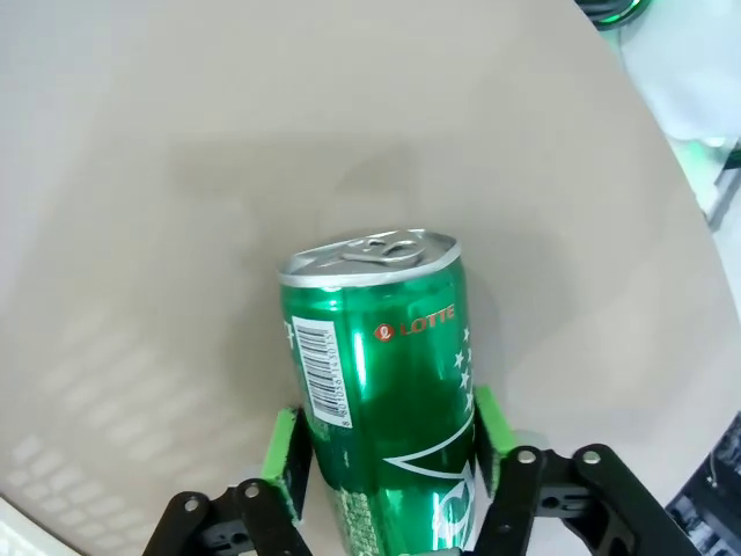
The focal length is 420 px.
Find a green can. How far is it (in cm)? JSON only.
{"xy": [376, 309], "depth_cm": 9.7}
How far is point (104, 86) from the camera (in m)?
0.110
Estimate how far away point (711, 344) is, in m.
0.202
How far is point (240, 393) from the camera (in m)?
0.149
